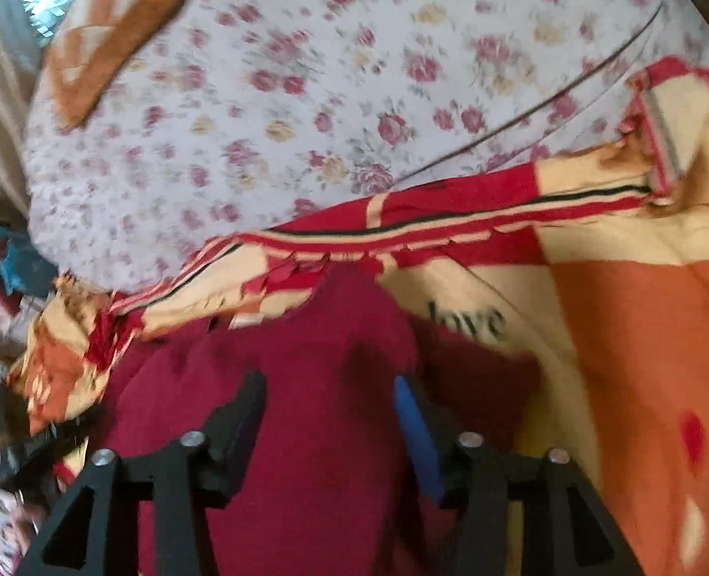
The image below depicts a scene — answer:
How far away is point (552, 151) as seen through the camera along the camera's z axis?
204mm

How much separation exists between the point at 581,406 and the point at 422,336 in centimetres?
10.3

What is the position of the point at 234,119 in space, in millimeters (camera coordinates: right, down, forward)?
(-117, -171, 266)

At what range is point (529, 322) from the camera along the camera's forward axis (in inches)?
6.41

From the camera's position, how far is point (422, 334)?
184 mm

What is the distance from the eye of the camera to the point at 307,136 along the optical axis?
257 millimetres

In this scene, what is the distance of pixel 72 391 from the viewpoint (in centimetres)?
39.3

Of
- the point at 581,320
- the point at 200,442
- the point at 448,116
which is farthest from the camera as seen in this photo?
the point at 448,116

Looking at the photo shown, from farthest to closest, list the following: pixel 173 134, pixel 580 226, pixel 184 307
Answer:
pixel 184 307 → pixel 173 134 → pixel 580 226

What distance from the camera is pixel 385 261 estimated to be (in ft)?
0.840

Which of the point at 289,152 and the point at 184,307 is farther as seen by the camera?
the point at 184,307

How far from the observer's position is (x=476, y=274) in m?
0.202

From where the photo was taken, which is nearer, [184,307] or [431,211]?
[431,211]

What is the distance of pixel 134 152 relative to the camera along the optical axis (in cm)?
31.4

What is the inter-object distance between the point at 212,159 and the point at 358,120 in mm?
165

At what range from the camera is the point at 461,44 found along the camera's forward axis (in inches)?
7.33

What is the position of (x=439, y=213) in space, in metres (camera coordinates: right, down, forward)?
(0.069, -0.060, 0.241)

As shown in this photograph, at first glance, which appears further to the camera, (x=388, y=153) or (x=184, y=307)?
(x=184, y=307)

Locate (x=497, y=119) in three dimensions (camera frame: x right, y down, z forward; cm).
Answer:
(11.6, -13.4, 20.6)

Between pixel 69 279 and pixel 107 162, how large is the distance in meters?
0.387

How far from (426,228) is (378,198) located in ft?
0.150

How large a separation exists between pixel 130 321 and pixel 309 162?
420mm

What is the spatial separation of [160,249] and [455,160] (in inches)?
15.46
